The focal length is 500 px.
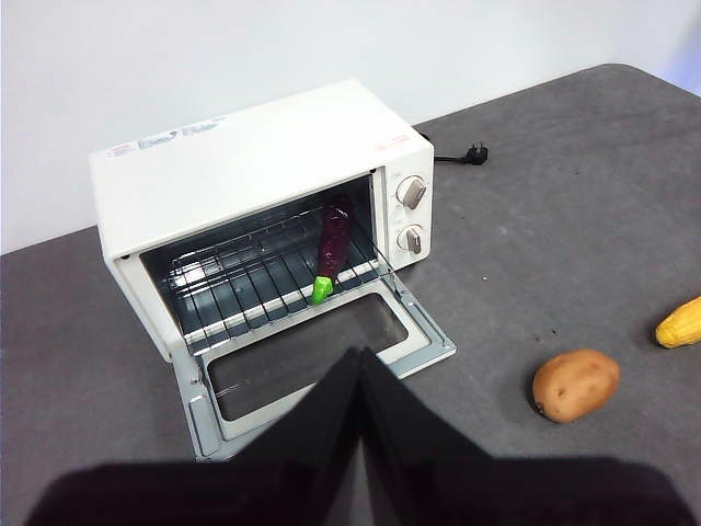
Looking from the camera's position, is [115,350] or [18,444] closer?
[18,444]

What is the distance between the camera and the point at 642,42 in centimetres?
111.1

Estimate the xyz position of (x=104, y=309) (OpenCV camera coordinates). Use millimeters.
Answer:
(-354, 64, 696)

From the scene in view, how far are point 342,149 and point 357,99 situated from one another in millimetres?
119

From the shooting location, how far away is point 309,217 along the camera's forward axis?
739mm

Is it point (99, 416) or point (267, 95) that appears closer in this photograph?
point (99, 416)

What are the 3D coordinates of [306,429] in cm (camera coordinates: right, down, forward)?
(-0.9, 2.9, 8.8)

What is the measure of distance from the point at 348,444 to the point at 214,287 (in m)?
0.58

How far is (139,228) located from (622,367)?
54.0 cm

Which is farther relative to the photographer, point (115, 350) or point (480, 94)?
point (480, 94)

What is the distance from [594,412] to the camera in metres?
0.53

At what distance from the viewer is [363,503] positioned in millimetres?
486

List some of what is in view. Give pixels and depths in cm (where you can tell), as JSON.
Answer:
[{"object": "wire rack", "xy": [262, 287]}, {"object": "oven door", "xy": [318, 352], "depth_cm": 61.6}]

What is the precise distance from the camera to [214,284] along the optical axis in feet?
2.16

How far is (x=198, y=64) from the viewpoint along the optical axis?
747 millimetres

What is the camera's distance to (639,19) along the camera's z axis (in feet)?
3.49

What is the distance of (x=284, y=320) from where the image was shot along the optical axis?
60.6 cm
